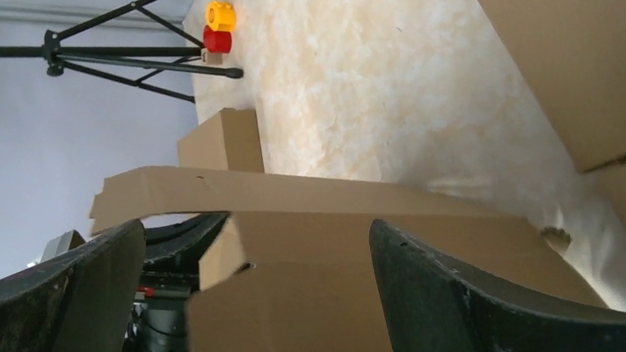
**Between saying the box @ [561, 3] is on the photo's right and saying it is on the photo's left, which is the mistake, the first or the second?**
the second

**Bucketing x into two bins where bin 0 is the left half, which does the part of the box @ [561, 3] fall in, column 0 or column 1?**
column 1

